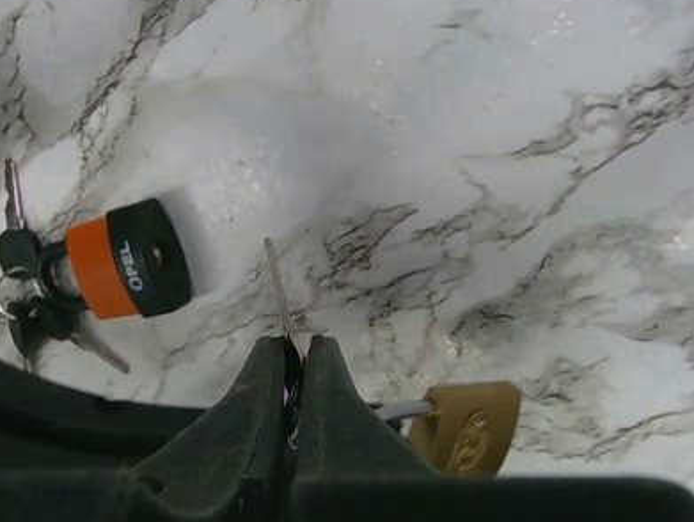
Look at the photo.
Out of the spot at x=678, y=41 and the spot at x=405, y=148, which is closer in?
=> the spot at x=678, y=41
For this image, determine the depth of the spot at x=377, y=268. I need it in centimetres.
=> 27.0 cm
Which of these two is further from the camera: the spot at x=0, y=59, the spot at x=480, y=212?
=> the spot at x=0, y=59
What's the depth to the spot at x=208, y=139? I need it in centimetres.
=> 27.5 cm
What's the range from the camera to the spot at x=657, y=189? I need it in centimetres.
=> 23.4 cm
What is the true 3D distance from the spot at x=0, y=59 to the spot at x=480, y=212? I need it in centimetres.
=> 21.1 cm
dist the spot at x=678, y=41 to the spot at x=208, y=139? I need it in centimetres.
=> 17.0 cm
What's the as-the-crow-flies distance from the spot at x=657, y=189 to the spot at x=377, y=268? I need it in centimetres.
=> 10.3 cm
